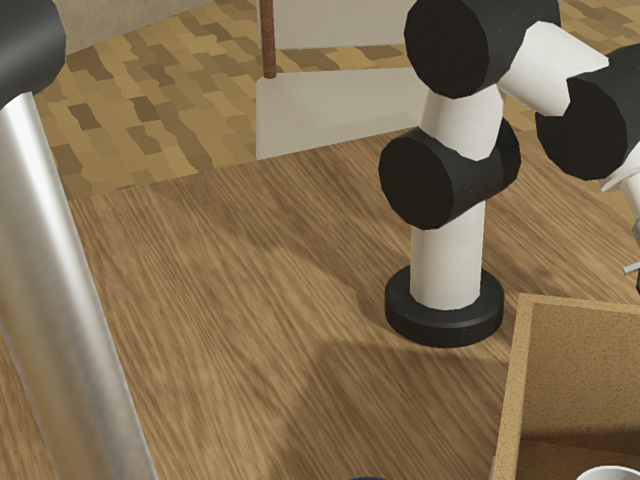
Of point column 393, row 334 and point column 570, row 42, the camera is farther from point column 393, row 334.
Between point column 608, row 451 and point column 274, row 267, the distance is forty-eight centimetres.
As far as I can tell, point column 30, row 43 is forty-nine centimetres from the camera.
The distance of point column 30, row 43 from point column 393, row 334 is about eighty-two centimetres.
The distance of point column 432, row 289 from point column 570, row 42 is about thirty-two centimetres.
The camera sees point column 630, row 395 at a depth of one hundred three centimetres.
As far as I can tell, point column 432, row 289 is one hundred twenty-two centimetres from the camera.
